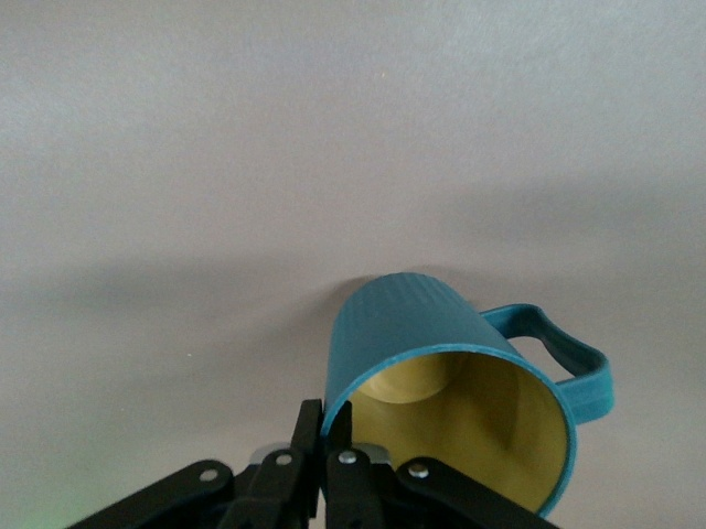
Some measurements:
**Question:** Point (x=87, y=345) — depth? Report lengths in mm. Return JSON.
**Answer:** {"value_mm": 270}

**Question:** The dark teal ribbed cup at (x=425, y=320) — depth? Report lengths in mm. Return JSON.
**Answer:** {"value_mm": 149}

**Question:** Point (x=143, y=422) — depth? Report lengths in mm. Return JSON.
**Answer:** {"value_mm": 286}

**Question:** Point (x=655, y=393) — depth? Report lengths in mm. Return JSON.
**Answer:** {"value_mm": 275}

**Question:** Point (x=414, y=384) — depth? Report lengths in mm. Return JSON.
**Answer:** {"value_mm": 227}

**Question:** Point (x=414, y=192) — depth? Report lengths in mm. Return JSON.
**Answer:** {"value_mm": 241}

